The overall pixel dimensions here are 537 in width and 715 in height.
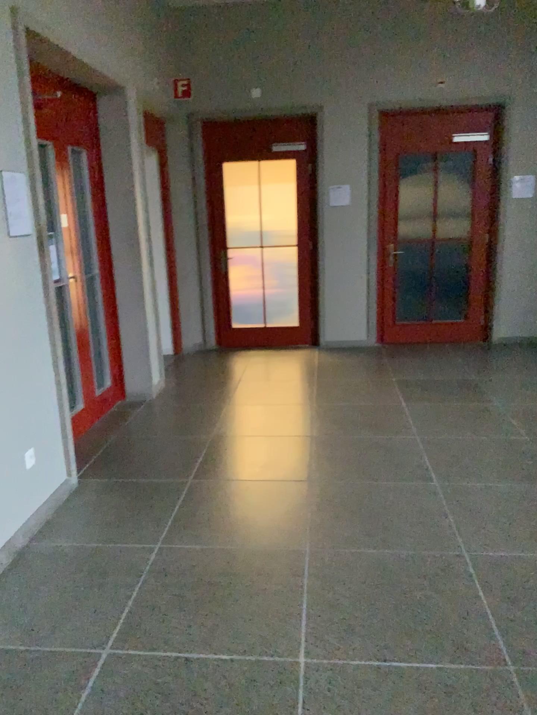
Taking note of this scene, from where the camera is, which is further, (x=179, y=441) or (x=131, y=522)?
(x=179, y=441)

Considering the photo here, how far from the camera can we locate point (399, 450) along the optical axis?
12.2 feet

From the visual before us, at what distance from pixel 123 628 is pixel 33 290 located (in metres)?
1.65

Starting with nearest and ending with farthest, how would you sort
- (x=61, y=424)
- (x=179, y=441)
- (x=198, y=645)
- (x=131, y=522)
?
(x=198, y=645) < (x=131, y=522) < (x=61, y=424) < (x=179, y=441)

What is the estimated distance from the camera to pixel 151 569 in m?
2.54

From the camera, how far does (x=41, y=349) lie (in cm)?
303

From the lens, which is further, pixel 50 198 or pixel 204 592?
pixel 50 198

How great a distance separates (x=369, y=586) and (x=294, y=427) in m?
1.82

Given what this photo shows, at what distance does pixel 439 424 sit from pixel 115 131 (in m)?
3.17

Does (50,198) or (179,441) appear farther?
(179,441)

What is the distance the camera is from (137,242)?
15.6 ft

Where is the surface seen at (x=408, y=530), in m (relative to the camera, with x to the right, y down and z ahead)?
(0.66, 0.85, 2.80)

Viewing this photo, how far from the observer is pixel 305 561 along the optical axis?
2578 millimetres

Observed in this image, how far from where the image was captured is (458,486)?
3.21m

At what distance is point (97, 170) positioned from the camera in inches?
172

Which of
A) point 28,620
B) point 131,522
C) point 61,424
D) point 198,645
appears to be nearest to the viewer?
point 198,645

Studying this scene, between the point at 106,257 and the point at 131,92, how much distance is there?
1.27 meters

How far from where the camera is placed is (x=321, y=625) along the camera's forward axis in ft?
7.17

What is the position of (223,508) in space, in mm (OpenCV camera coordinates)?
(-223, 814, 3059)

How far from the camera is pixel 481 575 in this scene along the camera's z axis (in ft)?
8.06

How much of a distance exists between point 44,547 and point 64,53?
8.70 ft

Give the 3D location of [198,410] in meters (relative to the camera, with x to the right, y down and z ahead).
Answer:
(-0.53, 0.47, 4.56)

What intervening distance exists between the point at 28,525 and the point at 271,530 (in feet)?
3.80
